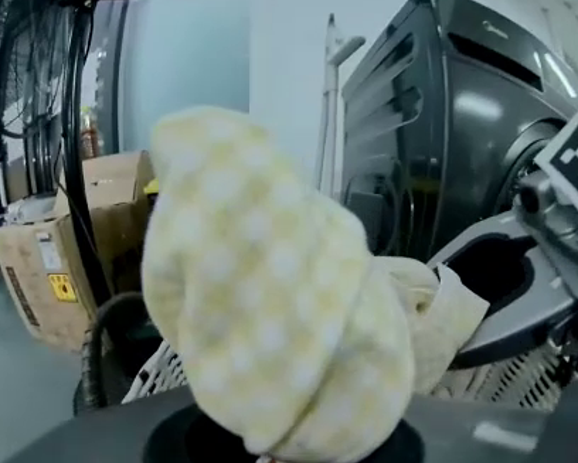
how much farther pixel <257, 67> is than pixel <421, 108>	54.0 centimeters
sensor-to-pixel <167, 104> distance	111.7 centimeters
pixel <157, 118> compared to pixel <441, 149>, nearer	pixel <441, 149>
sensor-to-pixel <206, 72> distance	109.0 centimeters
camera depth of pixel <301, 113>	87.4 centimeters
